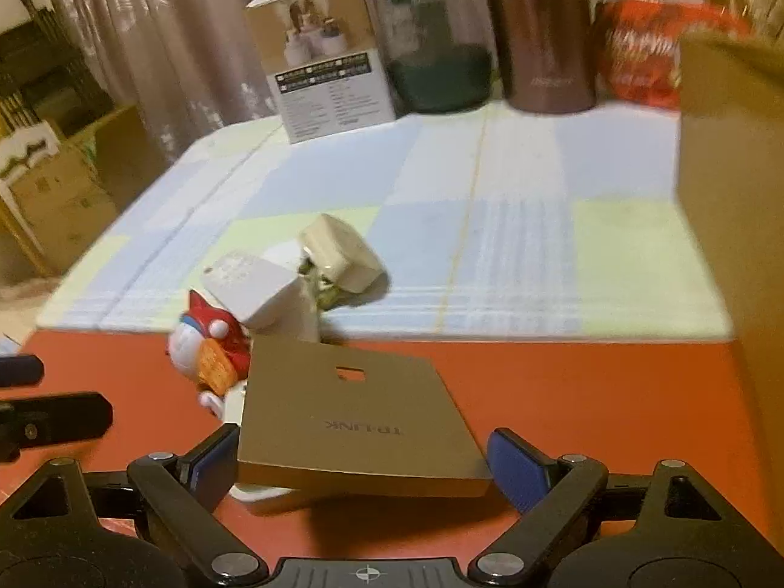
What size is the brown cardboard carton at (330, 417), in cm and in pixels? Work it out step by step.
Real size: about 7.8 cm
Edge pixels: (245, 407), (471, 436)
Apparent size = sqrt((471 - 245)^2 + (436 - 407)^2) = 228 px
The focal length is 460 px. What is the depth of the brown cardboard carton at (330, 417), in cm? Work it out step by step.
Distance = focal length * real size / apparent size = 460 * 7.8 / 228 = 15.7 cm
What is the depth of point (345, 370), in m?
0.179
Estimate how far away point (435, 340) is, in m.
0.241
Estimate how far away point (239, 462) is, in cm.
12.0
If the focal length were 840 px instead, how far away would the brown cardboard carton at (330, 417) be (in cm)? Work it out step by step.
Distance = focal length * real size / apparent size = 840 * 7.8 / 228 = 28.7 cm
